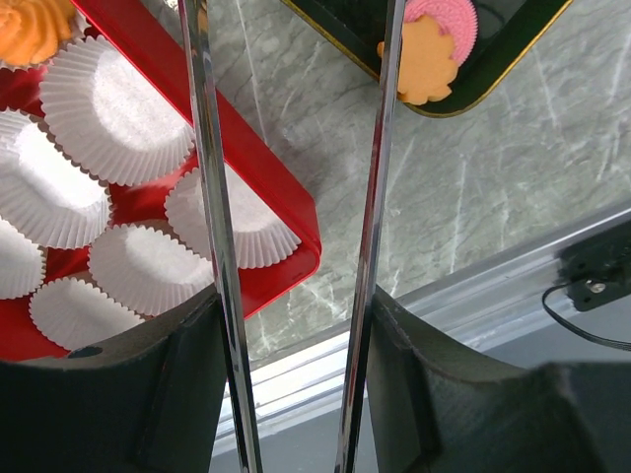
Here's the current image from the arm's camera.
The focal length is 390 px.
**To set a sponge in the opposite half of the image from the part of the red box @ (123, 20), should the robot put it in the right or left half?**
Right

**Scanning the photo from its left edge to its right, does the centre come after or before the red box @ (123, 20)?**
After

